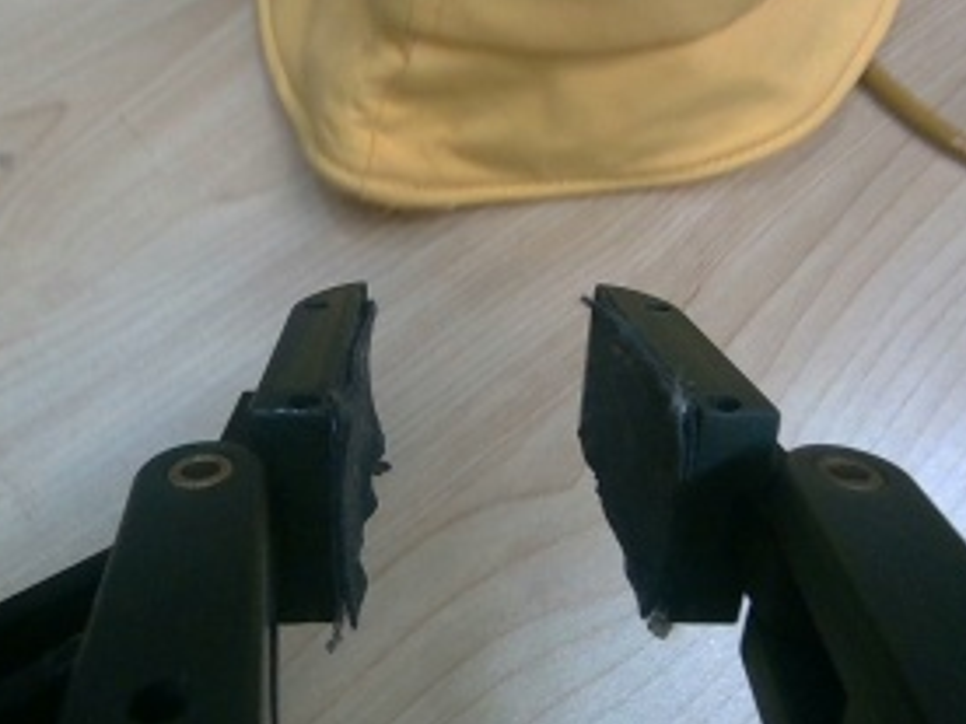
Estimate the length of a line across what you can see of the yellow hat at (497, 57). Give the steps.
Actual size ≈ 16.0 cm
Endpoints: (267, 57), (869, 57)
Size in pixels = 869 − 267 = 602 px
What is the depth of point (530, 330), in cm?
18.6
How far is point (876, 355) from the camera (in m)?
0.184
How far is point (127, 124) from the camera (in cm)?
20.4
